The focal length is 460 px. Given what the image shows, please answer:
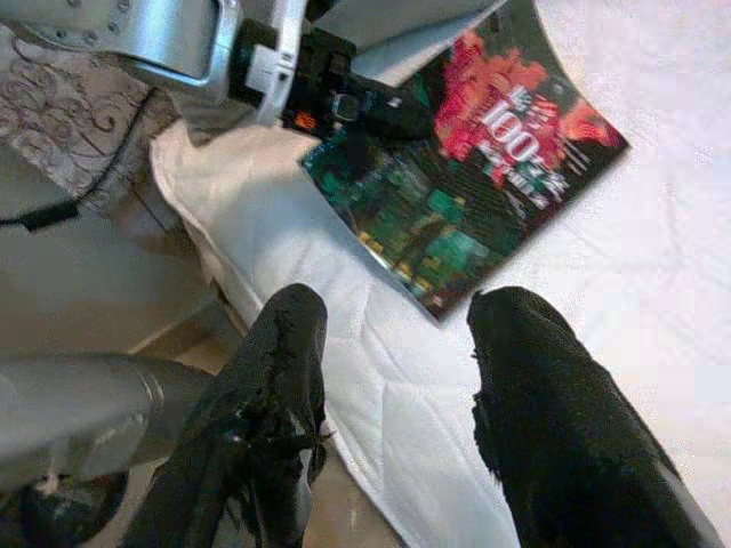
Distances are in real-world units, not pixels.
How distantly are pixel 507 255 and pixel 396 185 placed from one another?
0.286ft

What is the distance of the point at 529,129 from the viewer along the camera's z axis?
0.320 metres

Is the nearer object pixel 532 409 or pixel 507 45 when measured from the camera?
pixel 532 409

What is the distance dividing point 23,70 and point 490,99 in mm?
389

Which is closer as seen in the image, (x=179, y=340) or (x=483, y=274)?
(x=483, y=274)

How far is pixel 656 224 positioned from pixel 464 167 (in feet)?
0.407

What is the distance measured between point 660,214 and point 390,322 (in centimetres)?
18.3

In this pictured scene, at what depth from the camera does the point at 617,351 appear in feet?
0.811

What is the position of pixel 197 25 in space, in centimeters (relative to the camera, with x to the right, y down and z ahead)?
(-8.6, -12.6, 23.6)

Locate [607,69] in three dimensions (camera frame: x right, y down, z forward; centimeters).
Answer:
(19.3, -16.1, 36.5)

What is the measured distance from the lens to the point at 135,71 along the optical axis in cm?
23.7

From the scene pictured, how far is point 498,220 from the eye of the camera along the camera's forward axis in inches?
11.72

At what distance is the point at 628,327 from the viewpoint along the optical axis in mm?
253

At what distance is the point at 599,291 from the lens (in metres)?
0.267

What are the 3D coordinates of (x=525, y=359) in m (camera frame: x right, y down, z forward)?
(0.026, 0.014, 0.075)

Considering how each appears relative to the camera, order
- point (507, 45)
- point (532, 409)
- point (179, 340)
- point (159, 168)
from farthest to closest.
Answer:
point (179, 340) → point (159, 168) → point (507, 45) → point (532, 409)

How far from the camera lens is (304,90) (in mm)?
273

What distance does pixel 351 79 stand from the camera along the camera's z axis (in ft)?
0.911

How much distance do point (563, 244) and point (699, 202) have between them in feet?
0.297

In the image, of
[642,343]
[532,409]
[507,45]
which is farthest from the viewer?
[507,45]

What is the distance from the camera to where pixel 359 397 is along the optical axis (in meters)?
0.282

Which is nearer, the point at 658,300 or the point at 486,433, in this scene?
the point at 486,433

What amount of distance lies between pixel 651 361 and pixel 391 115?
0.208m
